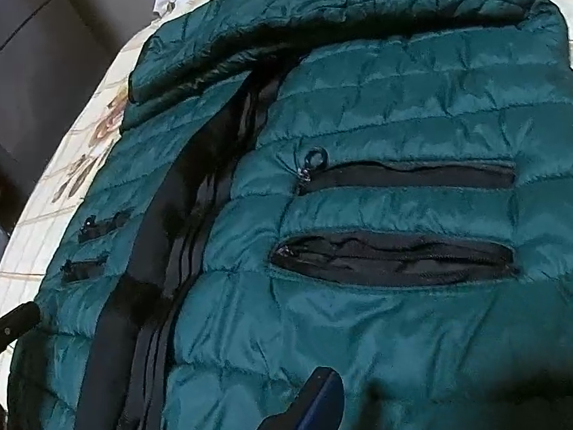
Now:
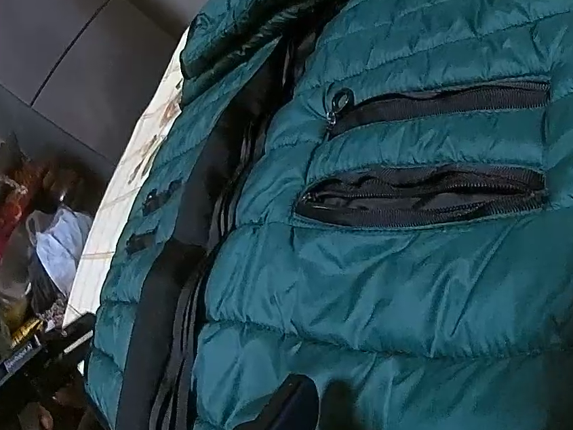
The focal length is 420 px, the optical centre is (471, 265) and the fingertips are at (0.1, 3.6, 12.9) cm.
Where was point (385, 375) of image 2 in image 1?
[390, 417]
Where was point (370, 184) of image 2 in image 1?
[352, 245]
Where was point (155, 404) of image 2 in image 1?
out of view
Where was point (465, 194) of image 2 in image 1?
[445, 262]
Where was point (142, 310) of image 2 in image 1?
[97, 347]
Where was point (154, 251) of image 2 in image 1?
[105, 284]
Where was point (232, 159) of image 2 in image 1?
[189, 198]
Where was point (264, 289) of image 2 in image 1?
[244, 335]
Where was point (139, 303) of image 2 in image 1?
[92, 339]
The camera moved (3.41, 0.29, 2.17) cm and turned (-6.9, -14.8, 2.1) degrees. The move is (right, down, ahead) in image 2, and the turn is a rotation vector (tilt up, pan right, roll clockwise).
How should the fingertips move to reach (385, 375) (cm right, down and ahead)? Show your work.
In image 1: (390, 417)
Lens distortion: small
With the camera's turn undone = (390, 417) rotated by (6.9, 14.8, -2.1) degrees = (505, 361)
Disparity in x = 505 − 385 = 120 px
Pixels from centre = 505 − 471 = 34 px
Depth = (focal length × move right − pixels from centre × move ahead) ÷ disparity = (420 × 3.41 − 34 × 2.17) ÷ 120 = (1432.2 − 73.78) ÷ 120 = 1358.42 ÷ 120 = 11.3 cm
Right of the camera ≈ -2.4 cm
Down from the camera ≈ 3.1 cm
Offset = (right, down, depth) − fingertips = (-2.4, 3.1, 11.3) − (0.1, 3.6, 12.9) = (-2.5, -0.5, -1.6) cm
Between the fingers? maybe
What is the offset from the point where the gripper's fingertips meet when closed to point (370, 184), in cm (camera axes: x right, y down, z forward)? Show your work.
In image 1: (352, 245)
Lens distortion: small
With the camera's turn undone = (352, 245) rotated by (6.9, 14.8, -2.1) degrees = (461, 198)
Disparity in x = 461 − 370 = 91 px
Pixels from centre = 461 − 471 = -10 px
Depth = (focal length × move right − pixels from centre × move ahead) ÷ disparity = (420 × 3.41 − (-10) × 2.17) ÷ 91 = (1432.2 − (-21.7)) ÷ 91 = 1453.9 ÷ 91 = 16.0 cm
Right of the camera ≈ -4.0 cm
Down from the camera ≈ -3.2 cm
Offset = (right, down, depth) − fingertips = (-4.0, -3.2, 16.0) − (0.1, 3.6, 12.9) = (-4.1, -6.8, 3.1) cm
Between the fingers? no
